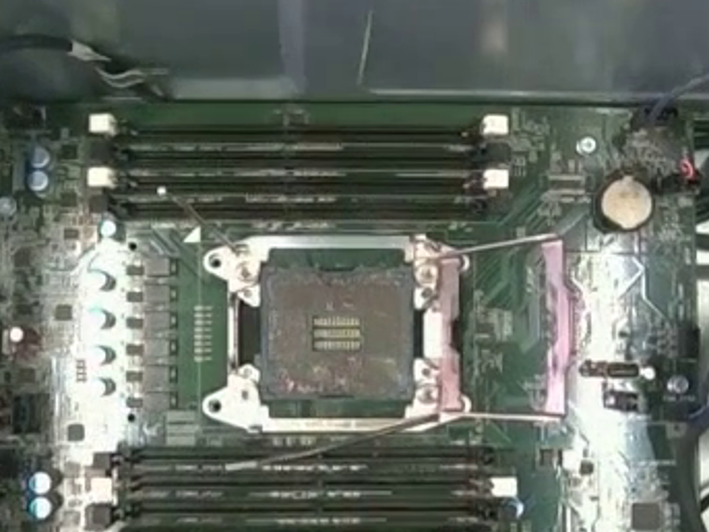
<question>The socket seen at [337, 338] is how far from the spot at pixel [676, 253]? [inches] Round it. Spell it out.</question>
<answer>six inches</answer>
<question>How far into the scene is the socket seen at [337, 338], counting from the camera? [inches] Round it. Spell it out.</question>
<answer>twelve inches</answer>
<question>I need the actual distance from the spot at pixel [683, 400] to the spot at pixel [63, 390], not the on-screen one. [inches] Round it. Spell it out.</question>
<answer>ten inches</answer>
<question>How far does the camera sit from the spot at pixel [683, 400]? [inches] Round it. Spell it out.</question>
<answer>thirteen inches</answer>
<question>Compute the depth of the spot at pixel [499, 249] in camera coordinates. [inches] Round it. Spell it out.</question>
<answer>thirteen inches</answer>
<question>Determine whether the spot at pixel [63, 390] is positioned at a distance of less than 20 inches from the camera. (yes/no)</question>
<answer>yes</answer>
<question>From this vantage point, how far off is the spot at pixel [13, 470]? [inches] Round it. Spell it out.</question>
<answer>twelve inches</answer>
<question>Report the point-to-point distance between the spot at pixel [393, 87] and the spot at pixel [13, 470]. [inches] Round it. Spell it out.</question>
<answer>eight inches</answer>
